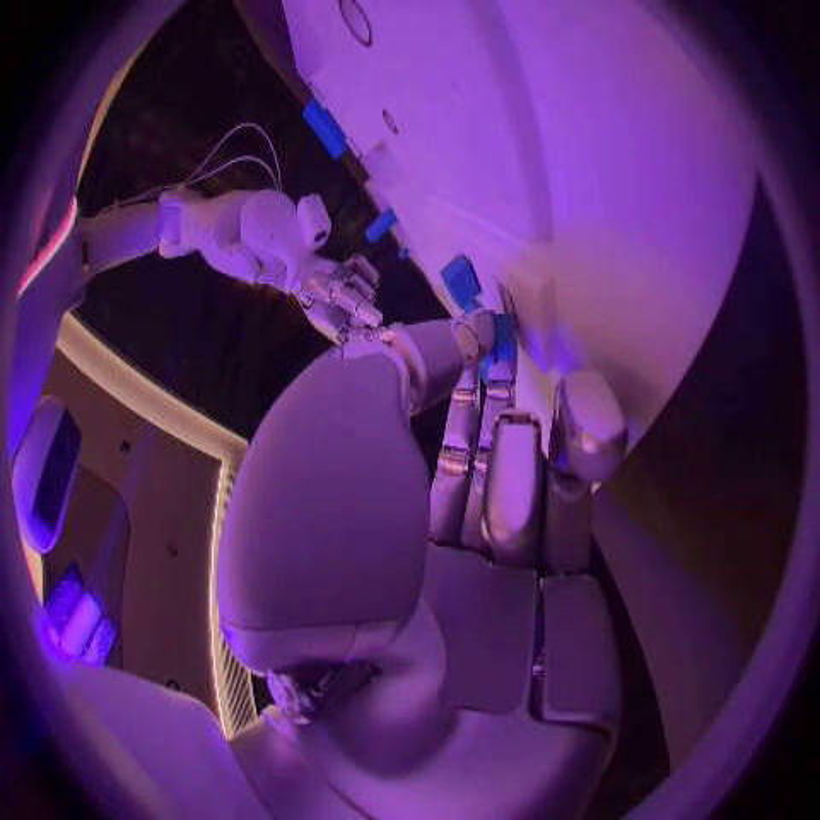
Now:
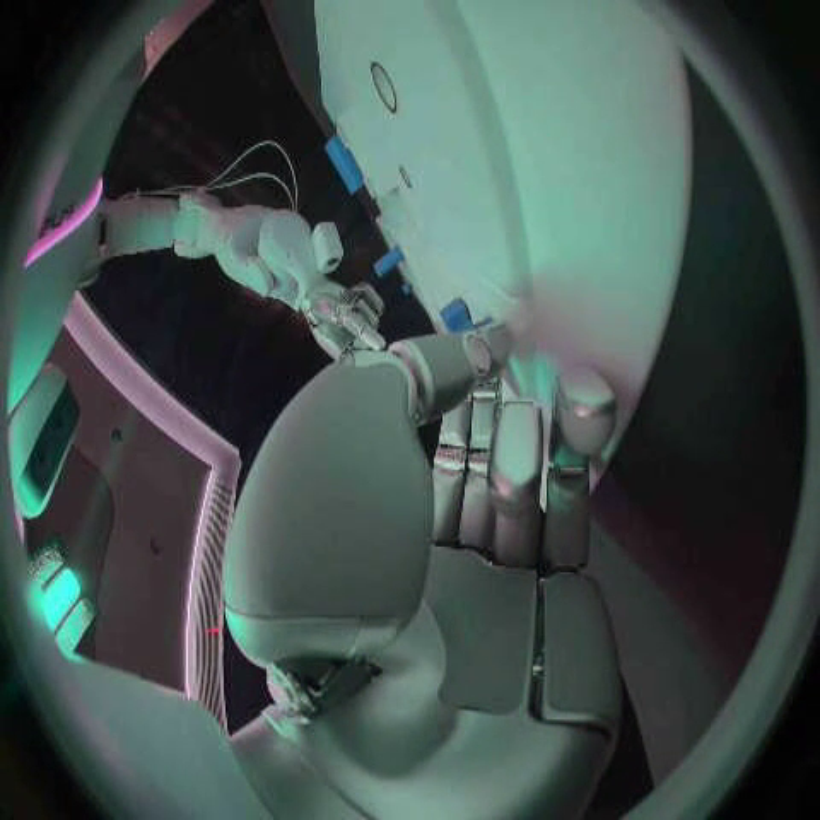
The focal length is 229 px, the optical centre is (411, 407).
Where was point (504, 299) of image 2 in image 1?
[519, 248]
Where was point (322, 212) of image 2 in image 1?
[307, 186]
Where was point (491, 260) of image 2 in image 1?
[502, 203]
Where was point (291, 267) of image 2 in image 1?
[277, 249]
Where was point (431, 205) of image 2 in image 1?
[423, 150]
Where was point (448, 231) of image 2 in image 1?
[446, 177]
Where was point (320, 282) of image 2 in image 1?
[309, 260]
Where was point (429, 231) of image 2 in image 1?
[423, 182]
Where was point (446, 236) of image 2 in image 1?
[444, 183]
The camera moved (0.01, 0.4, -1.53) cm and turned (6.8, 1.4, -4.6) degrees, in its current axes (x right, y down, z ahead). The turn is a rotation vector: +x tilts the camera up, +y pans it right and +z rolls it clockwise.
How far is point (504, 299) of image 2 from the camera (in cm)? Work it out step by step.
In image 1: (519, 248)
Lens distortion: too large to triangulate
Estimated depth ~ 10.3 cm
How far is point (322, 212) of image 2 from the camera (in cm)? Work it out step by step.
In image 1: (307, 186)
Lens distortion: too large to triangulate
Estimated depth ~ 51.5 cm
